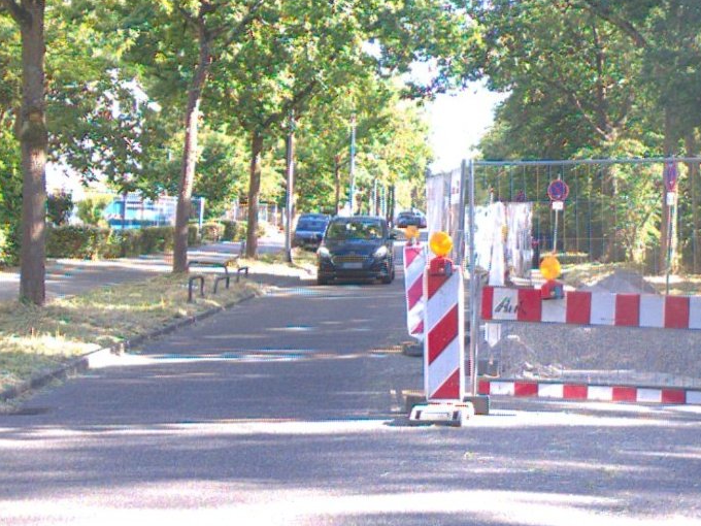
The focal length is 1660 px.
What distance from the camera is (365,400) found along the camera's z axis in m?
14.7

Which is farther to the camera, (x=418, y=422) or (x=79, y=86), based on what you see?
(x=79, y=86)

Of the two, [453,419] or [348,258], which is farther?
[348,258]

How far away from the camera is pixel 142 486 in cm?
1007

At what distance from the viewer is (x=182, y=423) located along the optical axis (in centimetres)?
1337

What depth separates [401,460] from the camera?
10.9 meters

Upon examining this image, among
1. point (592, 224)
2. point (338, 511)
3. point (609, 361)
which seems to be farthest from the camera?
point (592, 224)

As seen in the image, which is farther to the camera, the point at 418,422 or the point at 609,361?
the point at 609,361

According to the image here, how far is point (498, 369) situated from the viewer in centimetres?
1696

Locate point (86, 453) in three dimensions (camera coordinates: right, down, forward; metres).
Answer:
(-1.83, 1.26, 11.71)

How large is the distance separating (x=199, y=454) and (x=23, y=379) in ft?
17.1

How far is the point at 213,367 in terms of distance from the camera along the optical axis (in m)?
18.3

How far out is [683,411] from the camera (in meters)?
13.9

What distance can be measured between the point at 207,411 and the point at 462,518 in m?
5.75

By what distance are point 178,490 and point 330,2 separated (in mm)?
29123

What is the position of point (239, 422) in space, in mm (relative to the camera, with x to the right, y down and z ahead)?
(-877, 1200, 13339)

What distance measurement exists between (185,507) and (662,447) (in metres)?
3.92

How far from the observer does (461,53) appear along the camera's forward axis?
1931 inches

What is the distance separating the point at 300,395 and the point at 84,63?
27227 mm

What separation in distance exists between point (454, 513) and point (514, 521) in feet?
1.42

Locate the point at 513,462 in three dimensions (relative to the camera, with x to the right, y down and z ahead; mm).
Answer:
(1061, 1228, 10781)

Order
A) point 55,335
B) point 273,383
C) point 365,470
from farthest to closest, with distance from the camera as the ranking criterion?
point 55,335
point 273,383
point 365,470

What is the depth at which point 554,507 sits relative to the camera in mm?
9030
